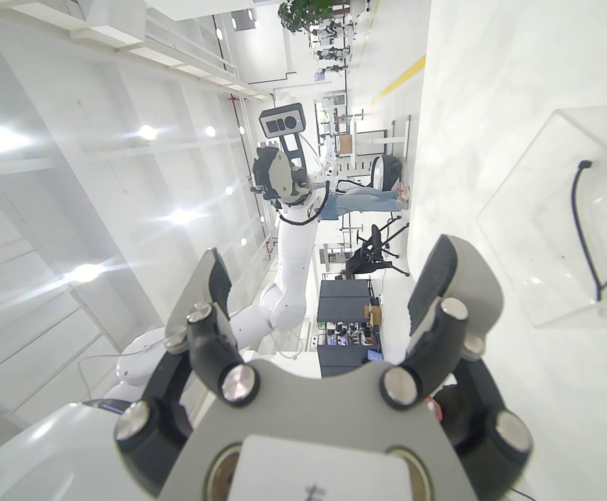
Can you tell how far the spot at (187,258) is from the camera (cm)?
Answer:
478.8 centimetres.
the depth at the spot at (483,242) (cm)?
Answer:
23.2 centimetres.
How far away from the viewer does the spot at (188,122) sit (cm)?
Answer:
497.1 centimetres.
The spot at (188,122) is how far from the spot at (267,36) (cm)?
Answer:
335.8 centimetres.
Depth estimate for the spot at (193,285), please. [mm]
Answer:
93 millimetres.
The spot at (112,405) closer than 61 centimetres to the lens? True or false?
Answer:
True.
